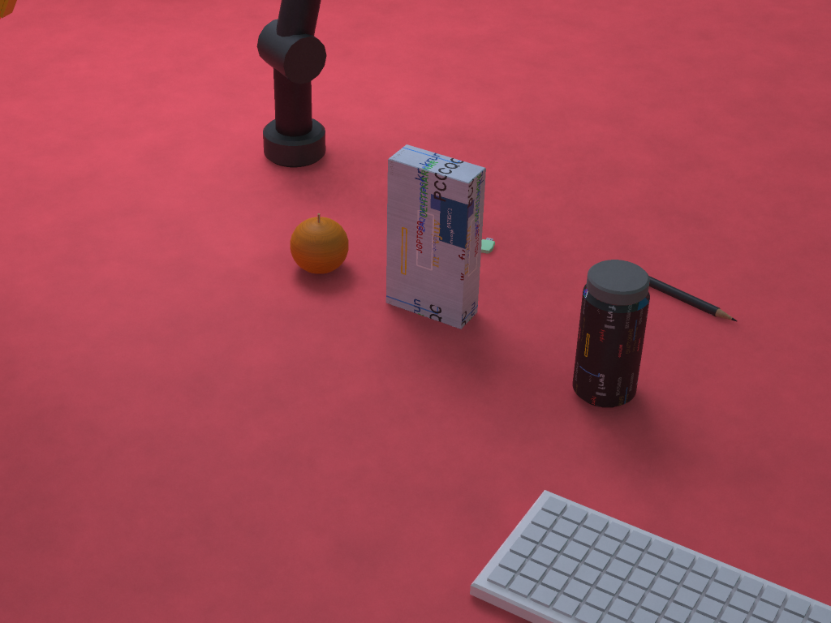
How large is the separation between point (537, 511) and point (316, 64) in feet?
2.175

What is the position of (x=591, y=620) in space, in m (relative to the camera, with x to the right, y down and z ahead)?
(0.133, 0.235, 1.047)

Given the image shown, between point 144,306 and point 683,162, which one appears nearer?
point 144,306

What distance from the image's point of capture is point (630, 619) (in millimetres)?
1054

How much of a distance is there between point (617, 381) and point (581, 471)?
3.89 inches

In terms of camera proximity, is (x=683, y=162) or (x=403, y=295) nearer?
(x=403, y=295)

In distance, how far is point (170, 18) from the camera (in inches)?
78.52

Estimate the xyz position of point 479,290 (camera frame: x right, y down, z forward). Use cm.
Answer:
(6.7, -2.2, 144.0)

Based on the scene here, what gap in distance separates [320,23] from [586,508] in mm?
1055

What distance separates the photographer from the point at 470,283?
4.477 ft

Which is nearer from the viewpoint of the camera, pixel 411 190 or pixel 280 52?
pixel 411 190

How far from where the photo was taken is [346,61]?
1889mm

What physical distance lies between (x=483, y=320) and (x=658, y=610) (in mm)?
421

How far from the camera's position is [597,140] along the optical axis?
1717 mm

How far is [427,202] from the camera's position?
4.335 ft

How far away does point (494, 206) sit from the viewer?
62.22 inches

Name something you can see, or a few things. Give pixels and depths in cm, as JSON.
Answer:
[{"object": "plug", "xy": [487, 245], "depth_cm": 150.1}, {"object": "jar", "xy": [611, 332], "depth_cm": 122.9}]

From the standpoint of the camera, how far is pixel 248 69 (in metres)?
1.861
